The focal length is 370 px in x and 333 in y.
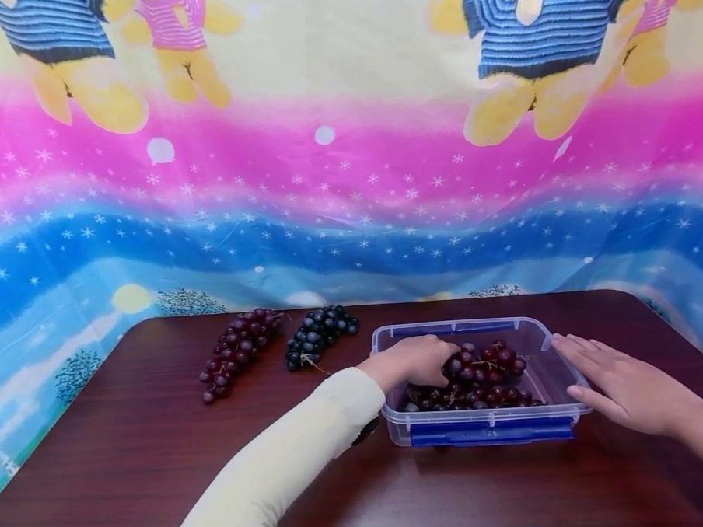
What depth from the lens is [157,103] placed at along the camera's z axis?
50.4 cm

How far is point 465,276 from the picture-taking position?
2.264ft

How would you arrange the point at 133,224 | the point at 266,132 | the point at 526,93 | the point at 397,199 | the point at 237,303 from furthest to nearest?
the point at 237,303 > the point at 133,224 > the point at 397,199 > the point at 266,132 > the point at 526,93

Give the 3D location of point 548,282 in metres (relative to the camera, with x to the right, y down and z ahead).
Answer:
(0.391, 0.041, 0.730)

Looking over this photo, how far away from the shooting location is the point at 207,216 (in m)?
0.593

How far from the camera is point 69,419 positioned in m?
0.549

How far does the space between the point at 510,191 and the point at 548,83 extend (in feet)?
0.534

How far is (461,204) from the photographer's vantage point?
21.74 inches

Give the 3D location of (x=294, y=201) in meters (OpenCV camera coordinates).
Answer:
(-0.088, -0.107, 0.561)

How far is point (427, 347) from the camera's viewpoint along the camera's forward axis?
48.3cm

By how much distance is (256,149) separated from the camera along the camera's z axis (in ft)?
1.701

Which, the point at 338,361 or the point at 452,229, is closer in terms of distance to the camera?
the point at 452,229

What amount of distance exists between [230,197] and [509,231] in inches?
18.83

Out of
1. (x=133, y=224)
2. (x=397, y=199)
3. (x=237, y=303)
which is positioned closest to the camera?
(x=397, y=199)

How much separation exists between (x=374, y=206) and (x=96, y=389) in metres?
0.560

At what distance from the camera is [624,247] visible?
0.688 meters

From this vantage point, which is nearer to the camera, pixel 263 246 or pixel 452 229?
pixel 452 229

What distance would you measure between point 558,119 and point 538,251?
0.951 ft

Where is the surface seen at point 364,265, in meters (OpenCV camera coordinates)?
(0.023, 0.003, 0.654)

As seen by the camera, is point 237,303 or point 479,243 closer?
point 479,243

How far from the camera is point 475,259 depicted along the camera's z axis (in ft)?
2.152

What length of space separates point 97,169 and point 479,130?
0.552 m

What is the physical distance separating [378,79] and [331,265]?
1.088 ft
